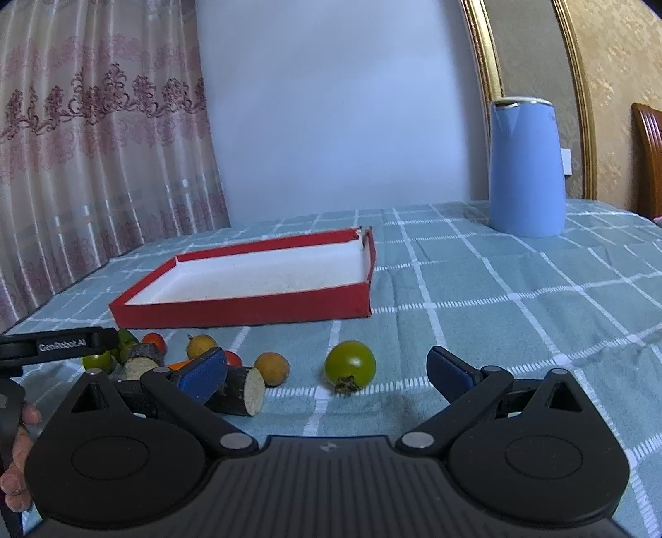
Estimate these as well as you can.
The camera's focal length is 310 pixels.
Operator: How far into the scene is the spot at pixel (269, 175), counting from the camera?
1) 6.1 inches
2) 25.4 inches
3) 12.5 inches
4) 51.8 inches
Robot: 4)
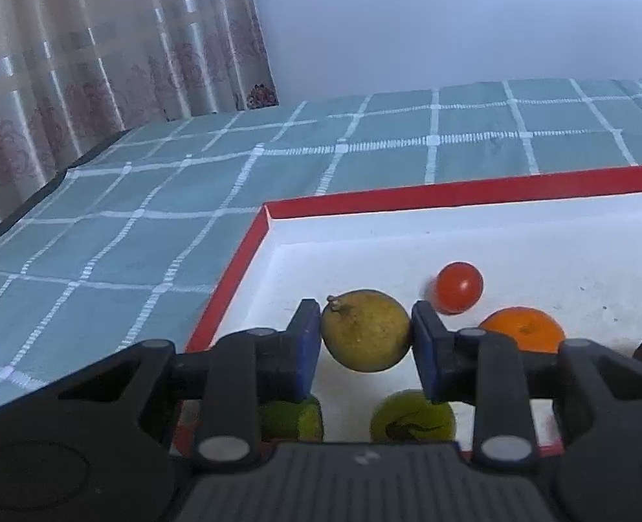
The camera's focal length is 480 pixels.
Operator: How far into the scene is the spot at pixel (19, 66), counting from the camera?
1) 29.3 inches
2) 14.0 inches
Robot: 1)
